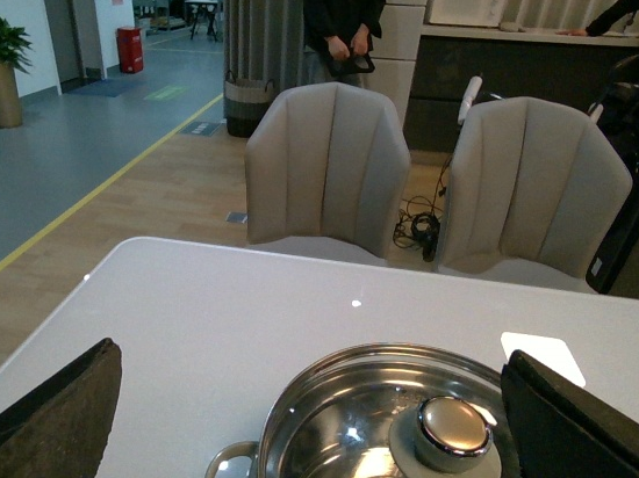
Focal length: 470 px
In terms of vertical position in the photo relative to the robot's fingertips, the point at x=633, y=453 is further down.
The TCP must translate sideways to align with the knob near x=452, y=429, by 10.2cm right.
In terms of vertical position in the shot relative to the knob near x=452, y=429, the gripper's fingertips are further up.
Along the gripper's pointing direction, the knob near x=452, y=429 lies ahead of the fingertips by 11.1cm.
